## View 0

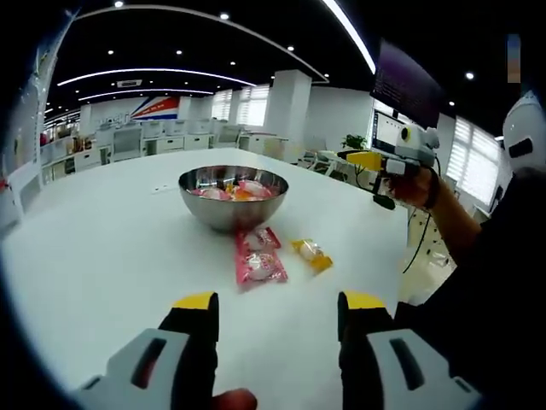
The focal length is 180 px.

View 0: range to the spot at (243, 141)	2862 millimeters
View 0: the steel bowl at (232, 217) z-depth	252 millimeters
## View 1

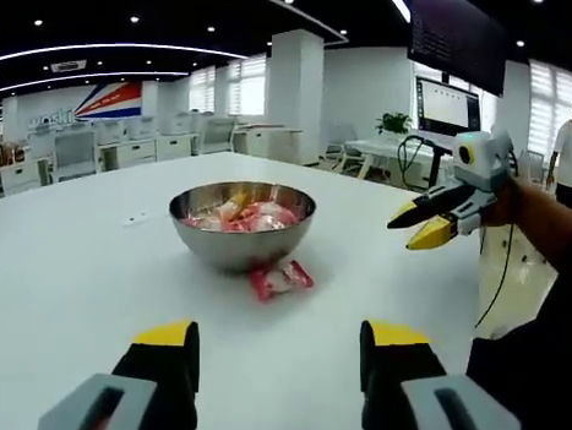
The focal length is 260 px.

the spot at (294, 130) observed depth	3770 millimeters
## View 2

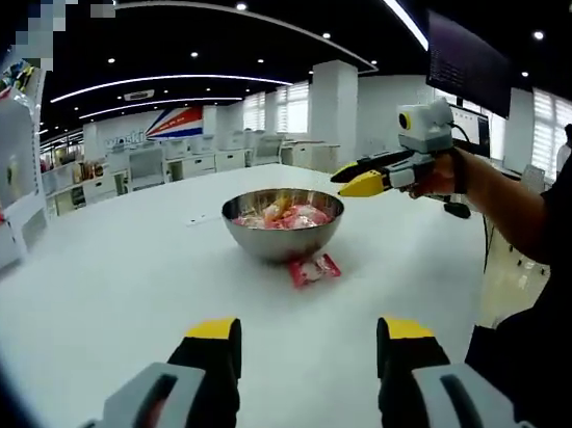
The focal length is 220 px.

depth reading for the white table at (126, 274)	309 millimeters
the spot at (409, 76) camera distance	3617 millimeters
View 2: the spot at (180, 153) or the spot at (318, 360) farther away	The spot at (180, 153)
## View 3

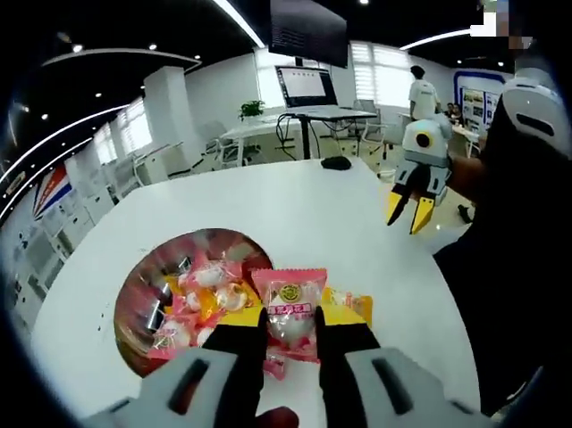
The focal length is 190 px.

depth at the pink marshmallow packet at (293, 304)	106 millimeters
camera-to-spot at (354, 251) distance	293 millimeters
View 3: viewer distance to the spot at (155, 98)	2585 millimeters
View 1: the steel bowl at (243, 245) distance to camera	271 millimeters
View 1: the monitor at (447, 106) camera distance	818 millimeters
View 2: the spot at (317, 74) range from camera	4002 millimeters
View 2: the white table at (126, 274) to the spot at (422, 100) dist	5235 millimeters
